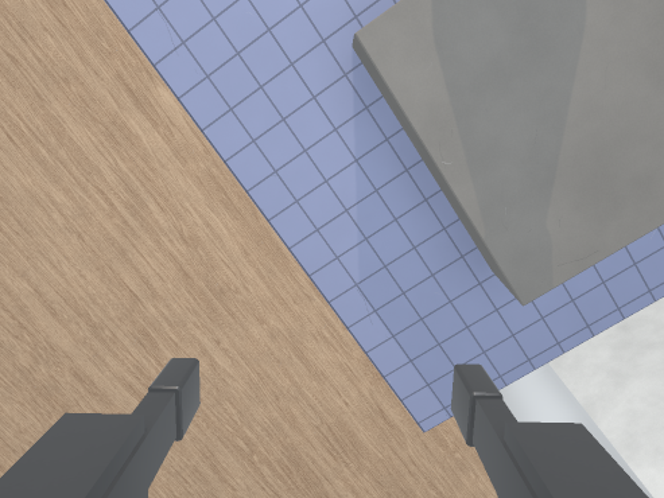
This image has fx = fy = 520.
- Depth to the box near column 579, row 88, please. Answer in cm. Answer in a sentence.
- Relative to the camera, the box near column 579, row 88 sits at a depth of 26.4 cm.
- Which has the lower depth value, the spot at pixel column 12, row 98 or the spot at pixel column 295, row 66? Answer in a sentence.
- From the camera's viewpoint, the closer of the spot at pixel column 12, row 98 and the spot at pixel column 295, row 66 is the spot at pixel column 295, row 66.
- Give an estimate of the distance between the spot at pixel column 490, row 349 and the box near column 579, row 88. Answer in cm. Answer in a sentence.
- As the crow flies, the spot at pixel column 490, row 349 to the box near column 579, row 88 is 19.2 cm.
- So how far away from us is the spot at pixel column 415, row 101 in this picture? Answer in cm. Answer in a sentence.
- Looking through the camera, the spot at pixel column 415, row 101 is about 26.8 cm away.
